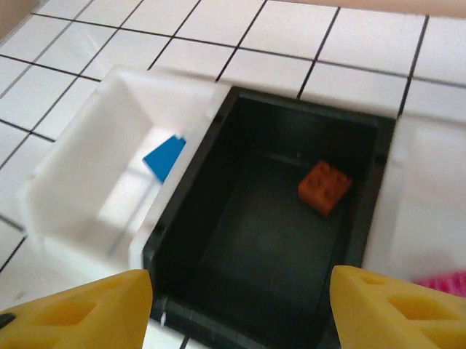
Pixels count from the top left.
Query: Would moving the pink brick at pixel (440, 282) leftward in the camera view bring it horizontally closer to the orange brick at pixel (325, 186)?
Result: Yes.
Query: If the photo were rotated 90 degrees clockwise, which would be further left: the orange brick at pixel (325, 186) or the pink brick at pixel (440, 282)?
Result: The pink brick.
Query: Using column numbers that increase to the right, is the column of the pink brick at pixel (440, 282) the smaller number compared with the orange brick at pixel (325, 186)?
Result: No.
